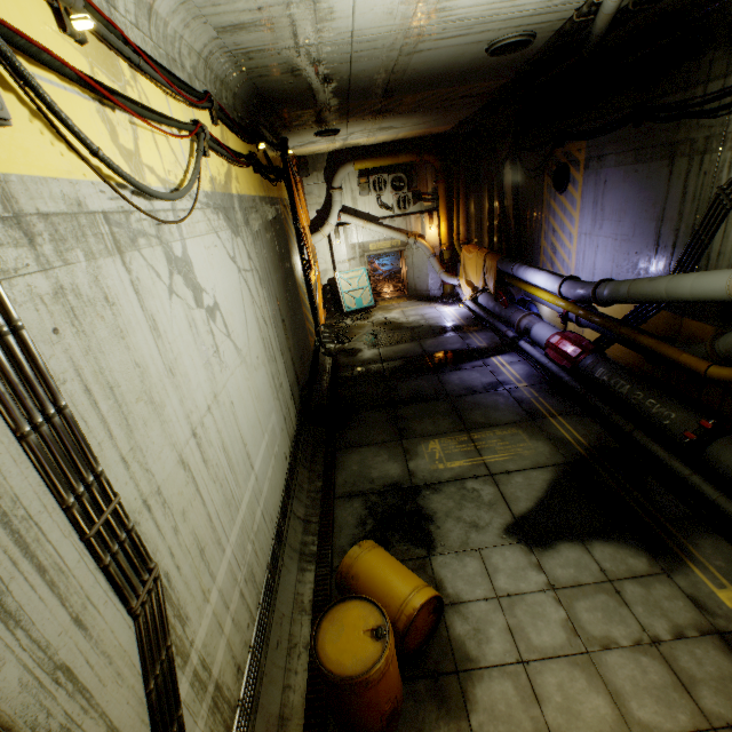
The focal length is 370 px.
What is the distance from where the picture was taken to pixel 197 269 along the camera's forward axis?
3955 millimetres

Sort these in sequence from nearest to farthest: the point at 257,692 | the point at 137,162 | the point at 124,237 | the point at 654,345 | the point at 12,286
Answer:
the point at 12,286 < the point at 124,237 < the point at 137,162 < the point at 257,692 < the point at 654,345

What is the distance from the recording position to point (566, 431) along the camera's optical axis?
25.3 ft

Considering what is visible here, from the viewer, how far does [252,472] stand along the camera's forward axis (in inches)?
184

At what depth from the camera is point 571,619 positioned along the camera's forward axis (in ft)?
14.8

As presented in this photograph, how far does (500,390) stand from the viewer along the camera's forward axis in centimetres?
959

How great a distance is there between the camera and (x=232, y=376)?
14.8 feet

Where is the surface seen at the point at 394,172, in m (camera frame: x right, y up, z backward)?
(1.28, 8.88, -16.77)

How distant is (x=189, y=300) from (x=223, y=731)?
3.83 meters

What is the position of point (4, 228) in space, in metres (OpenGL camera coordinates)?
(-1.78, 0.68, -1.80)

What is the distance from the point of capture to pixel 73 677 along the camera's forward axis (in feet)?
5.94

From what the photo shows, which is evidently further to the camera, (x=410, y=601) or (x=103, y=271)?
(x=410, y=601)

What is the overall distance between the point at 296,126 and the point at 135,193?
9.17 metres

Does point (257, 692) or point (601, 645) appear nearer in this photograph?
point (257, 692)

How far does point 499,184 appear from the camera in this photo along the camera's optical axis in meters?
14.8

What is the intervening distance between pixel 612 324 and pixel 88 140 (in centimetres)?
918

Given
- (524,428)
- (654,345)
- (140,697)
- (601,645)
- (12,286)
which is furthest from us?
(524,428)

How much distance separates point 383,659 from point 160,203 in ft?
15.3

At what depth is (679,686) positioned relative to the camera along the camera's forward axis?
3.79 meters

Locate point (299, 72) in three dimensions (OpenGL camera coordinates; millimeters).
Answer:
(-1163, 5101, -6363)

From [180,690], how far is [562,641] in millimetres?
4114

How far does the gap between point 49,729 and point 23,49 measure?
3.36m

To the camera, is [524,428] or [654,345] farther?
[524,428]
